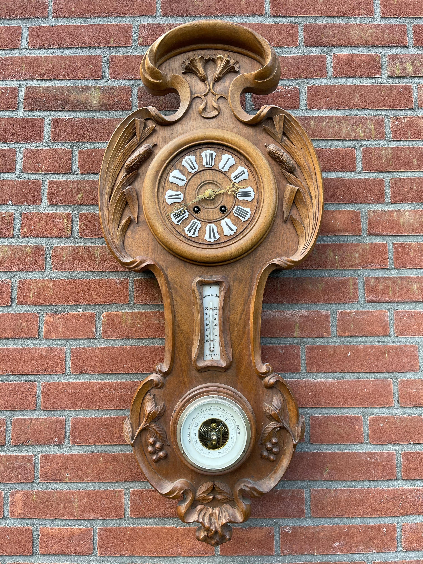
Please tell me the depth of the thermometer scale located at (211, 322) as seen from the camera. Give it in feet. 4.4
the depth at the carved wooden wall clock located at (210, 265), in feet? 4.5
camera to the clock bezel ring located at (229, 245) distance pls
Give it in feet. 4.5
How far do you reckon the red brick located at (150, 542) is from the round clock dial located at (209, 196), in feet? 2.1
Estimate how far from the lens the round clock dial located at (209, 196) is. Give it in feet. 4.5
